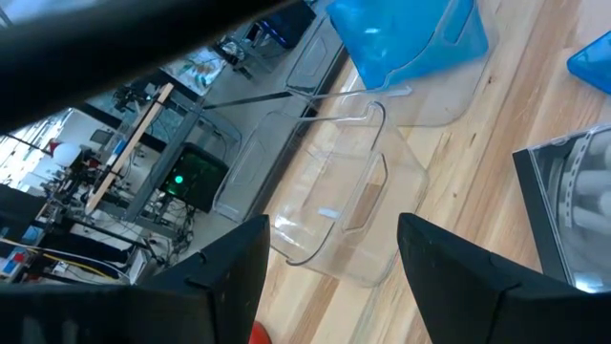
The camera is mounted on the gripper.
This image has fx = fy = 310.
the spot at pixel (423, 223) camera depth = 96 mm
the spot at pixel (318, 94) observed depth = 588 mm
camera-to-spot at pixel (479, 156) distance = 316 mm
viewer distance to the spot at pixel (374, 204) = 284 mm
